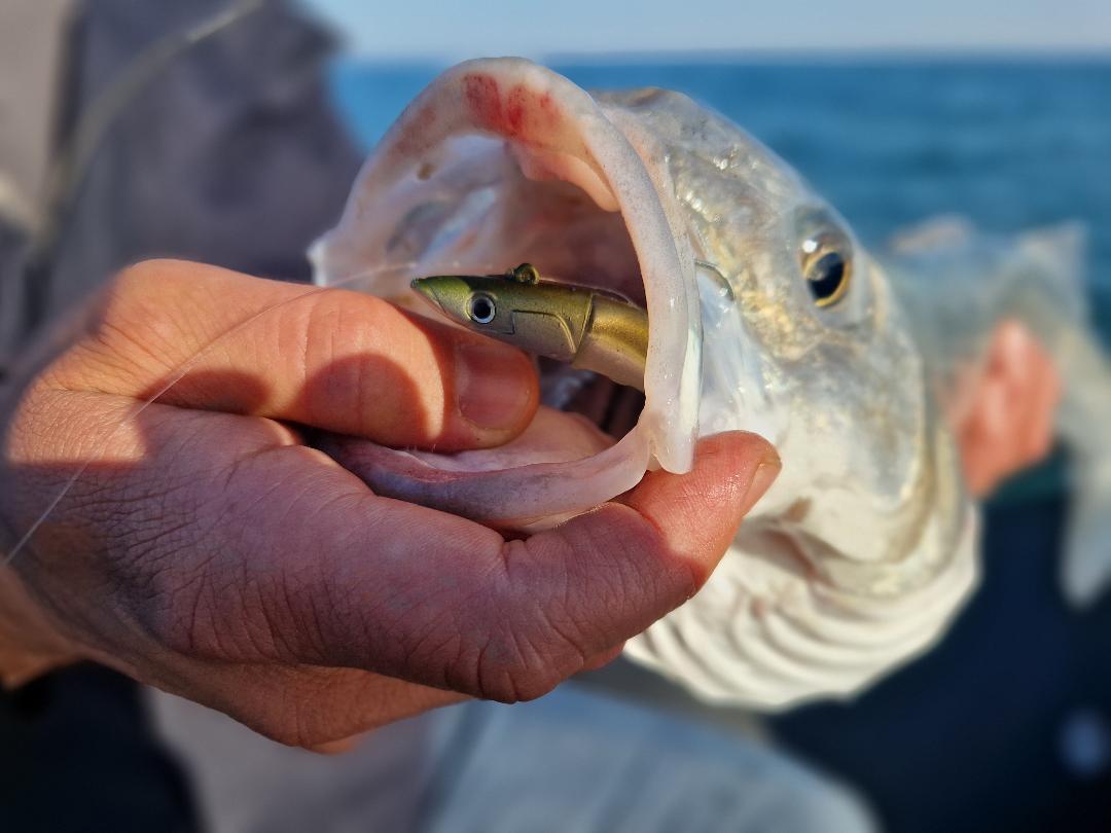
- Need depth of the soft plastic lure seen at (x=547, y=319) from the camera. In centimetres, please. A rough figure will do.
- 21 centimetres
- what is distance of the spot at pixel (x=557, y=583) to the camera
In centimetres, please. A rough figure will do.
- 19 centimetres
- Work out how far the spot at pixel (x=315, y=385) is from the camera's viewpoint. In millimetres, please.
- 212 millimetres
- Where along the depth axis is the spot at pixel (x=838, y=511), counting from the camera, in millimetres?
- 269 millimetres
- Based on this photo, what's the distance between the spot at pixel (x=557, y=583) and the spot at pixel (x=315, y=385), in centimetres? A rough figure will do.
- 5 centimetres
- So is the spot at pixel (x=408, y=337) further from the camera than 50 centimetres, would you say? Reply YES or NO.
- NO
